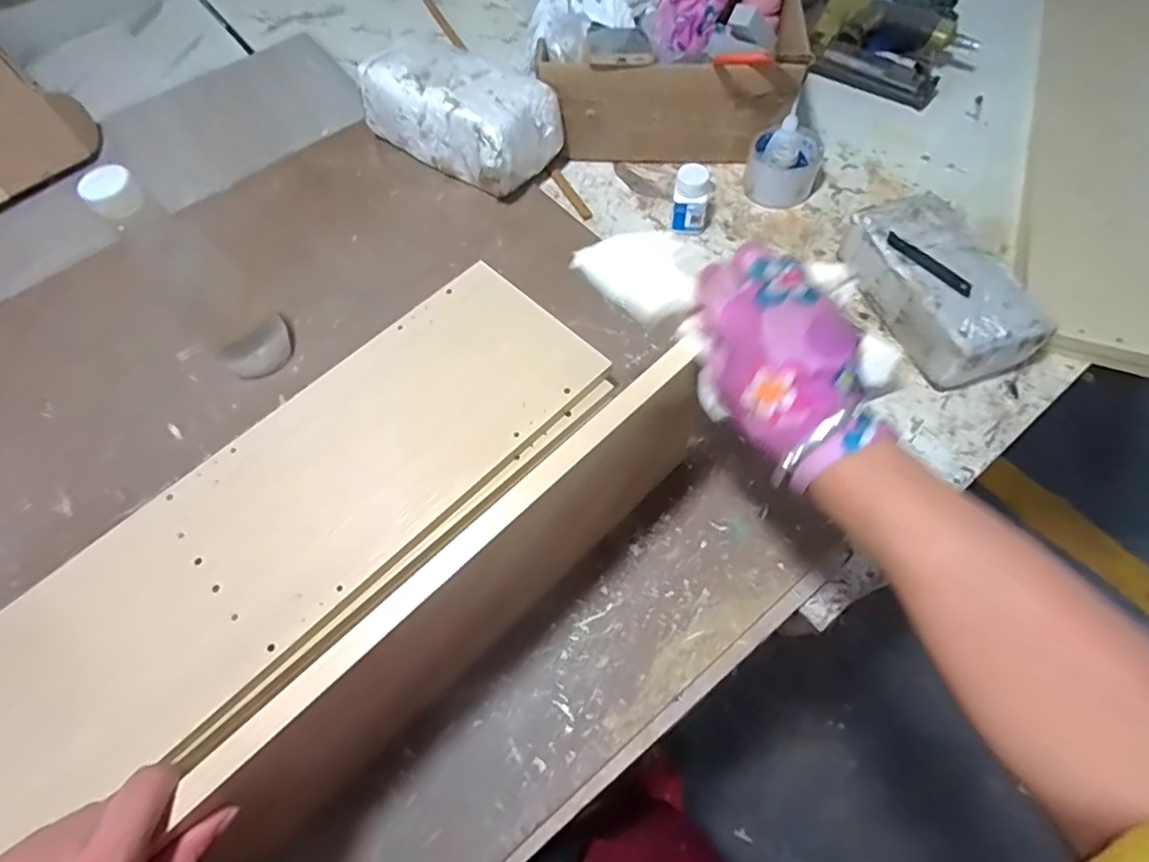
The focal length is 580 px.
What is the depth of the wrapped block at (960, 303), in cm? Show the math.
Endpoints: (869, 207), (1006, 371)
Physical size ~ 22.2 cm
Size in pixels = sqrt((1006 - 869)**2 + (371 - 207)**2) = 214 px
Distance from the camera = focal length * physical size / size in pixels = 580 * 22.2 / 214 = 60.2 cm
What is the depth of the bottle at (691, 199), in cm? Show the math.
Endpoints: (696, 163), (685, 234)
Physical size ~ 8.5 cm
Size in pixels = sqrt((696 - 685)**2 + (234 - 163)**2) = 72 px
Distance from the camera = focal length * physical size / size in pixels = 580 * 8.5 / 72 = 68.5 cm
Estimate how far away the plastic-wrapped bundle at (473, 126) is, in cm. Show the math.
Endpoints: (358, 64), (557, 156)
Physical size ~ 27.6 cm
Size in pixels = sqrt((557 - 358)**2 + (156 - 64)**2) = 219 px
Distance from the camera = focal length * physical size / size in pixels = 580 * 27.6 / 219 = 73.1 cm
